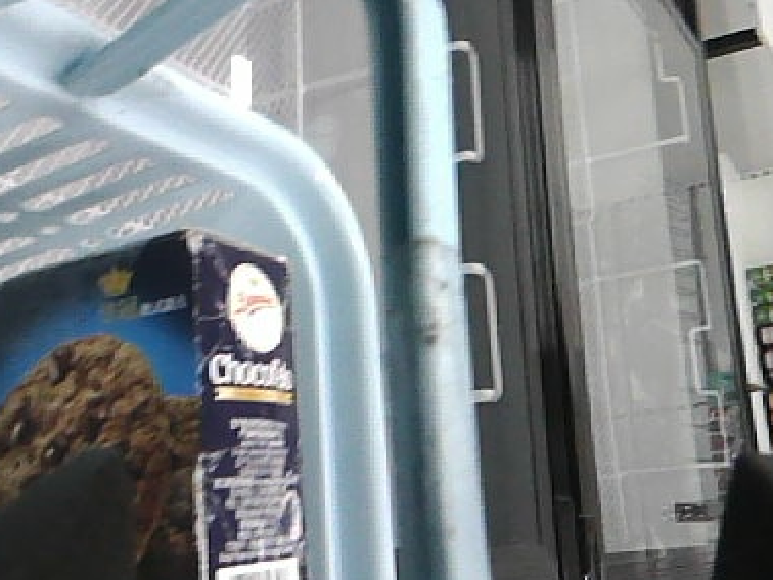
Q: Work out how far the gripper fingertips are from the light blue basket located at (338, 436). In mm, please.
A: approximately 192 millimetres
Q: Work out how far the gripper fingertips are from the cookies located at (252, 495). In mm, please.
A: approximately 134 millimetres
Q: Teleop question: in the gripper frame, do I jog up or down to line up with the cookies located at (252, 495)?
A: down
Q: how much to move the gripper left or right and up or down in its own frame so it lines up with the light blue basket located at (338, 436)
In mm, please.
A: left by 29 millimetres, then down by 90 millimetres
